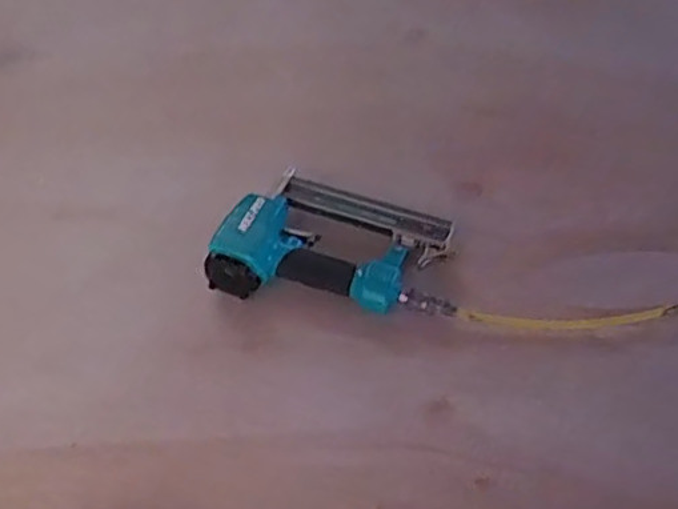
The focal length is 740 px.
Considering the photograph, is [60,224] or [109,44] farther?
[109,44]

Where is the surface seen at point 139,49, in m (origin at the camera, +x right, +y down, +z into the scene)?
(-0.294, -0.300, 1.098)

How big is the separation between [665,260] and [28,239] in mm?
699

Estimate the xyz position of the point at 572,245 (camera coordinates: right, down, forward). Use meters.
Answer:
(0.255, -0.009, 0.813)

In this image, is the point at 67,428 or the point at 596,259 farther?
the point at 596,259

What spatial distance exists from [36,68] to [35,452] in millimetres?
575

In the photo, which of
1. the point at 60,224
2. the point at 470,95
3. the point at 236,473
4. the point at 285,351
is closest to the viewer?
the point at 236,473

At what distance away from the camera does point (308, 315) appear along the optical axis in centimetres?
75.0

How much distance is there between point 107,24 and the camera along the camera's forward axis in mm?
1127

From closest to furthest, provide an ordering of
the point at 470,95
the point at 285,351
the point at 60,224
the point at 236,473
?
1. the point at 236,473
2. the point at 285,351
3. the point at 60,224
4. the point at 470,95

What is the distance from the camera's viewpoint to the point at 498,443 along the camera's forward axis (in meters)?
0.661

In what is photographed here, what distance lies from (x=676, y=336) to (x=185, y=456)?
477 millimetres

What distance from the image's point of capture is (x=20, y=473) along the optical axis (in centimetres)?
66.5

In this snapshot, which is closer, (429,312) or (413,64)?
(429,312)

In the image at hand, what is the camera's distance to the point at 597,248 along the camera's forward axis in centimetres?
81.0

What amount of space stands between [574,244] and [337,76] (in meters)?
0.446

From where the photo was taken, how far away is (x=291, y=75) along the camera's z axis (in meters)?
1.099

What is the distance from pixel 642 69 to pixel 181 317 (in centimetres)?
72.4

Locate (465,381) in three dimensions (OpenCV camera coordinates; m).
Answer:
(0.119, 0.119, 0.698)

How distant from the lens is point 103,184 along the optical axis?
90.8cm

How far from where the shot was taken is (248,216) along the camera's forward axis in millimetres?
775

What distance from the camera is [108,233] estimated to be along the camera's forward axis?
0.853 metres

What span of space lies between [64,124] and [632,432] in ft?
2.483
